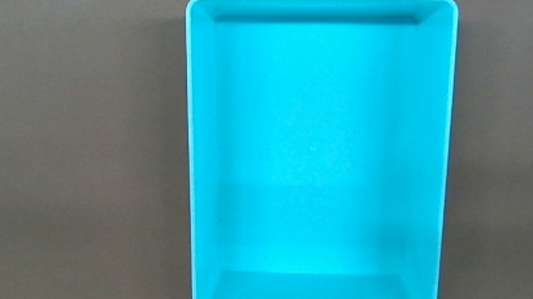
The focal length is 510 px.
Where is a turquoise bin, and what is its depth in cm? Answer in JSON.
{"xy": [320, 94], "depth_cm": 55.5}
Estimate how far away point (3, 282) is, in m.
0.62
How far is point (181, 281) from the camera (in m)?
0.61
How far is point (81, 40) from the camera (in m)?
0.56
